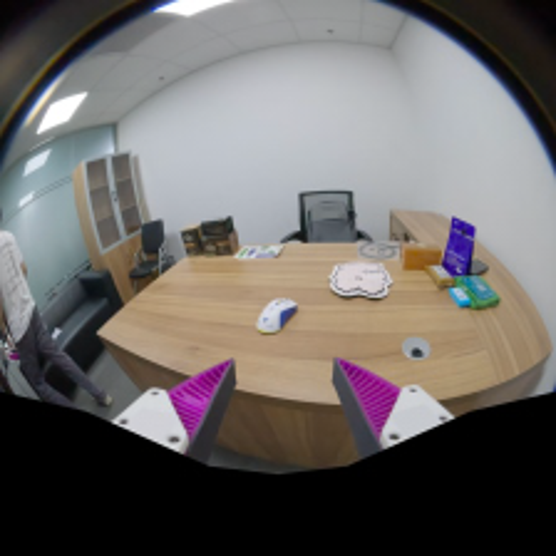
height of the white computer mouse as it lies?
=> 3.4 cm
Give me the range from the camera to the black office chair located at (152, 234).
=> 237.6 cm
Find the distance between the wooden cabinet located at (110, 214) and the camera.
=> 198.5 cm
